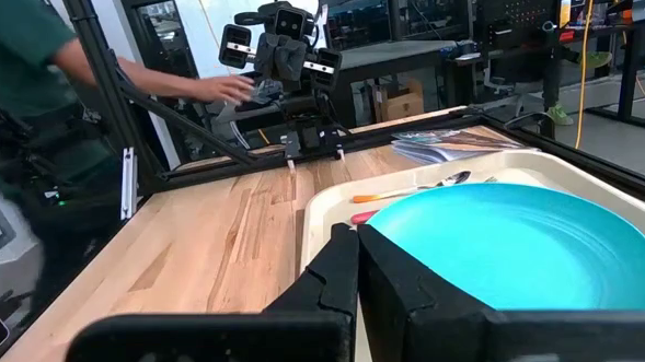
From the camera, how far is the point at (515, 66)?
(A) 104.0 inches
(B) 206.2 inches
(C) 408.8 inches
A
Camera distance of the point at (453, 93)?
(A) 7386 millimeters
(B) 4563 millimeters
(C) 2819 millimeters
C
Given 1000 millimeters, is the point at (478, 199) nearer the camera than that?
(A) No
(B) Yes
B
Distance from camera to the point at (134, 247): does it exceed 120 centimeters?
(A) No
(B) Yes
A
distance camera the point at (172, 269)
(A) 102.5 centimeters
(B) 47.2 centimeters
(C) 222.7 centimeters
B
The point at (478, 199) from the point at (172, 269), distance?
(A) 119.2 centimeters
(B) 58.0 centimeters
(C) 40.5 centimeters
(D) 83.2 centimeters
C
